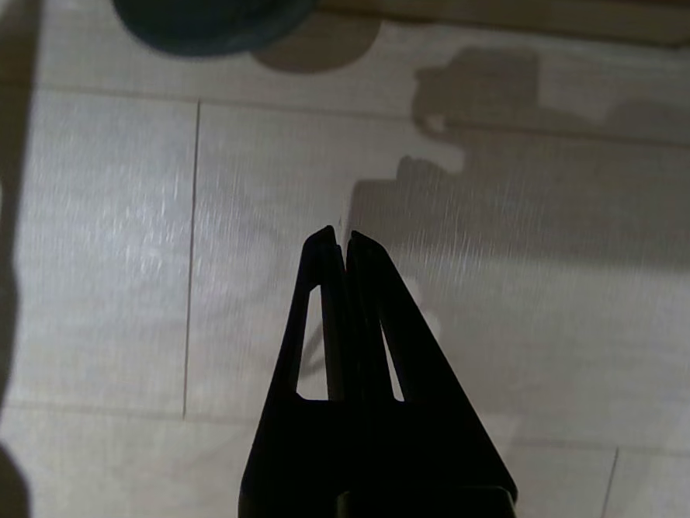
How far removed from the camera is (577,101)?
295 millimetres

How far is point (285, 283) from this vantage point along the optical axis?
0.988 ft

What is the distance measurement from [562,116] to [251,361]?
0.234 metres

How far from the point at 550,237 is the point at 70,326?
29.7 centimetres

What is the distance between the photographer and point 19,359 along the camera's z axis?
11.61 inches

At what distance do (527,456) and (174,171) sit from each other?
288 mm

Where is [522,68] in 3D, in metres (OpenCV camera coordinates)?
(0.099, -0.107, 0.289)

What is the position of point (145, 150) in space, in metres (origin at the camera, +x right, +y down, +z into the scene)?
(-0.115, -0.063, 0.279)

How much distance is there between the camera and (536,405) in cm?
32.9

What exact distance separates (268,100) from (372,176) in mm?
73

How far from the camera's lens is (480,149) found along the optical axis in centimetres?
29.5

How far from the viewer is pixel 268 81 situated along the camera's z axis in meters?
0.278

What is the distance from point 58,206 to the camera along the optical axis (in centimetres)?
28.0

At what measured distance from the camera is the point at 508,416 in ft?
1.077

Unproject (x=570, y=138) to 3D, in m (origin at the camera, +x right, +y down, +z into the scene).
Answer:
(0.129, -0.069, 0.299)

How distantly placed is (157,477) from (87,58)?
26.1 centimetres

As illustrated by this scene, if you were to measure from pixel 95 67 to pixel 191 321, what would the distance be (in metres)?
0.155

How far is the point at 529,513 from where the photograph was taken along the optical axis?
1.131 ft
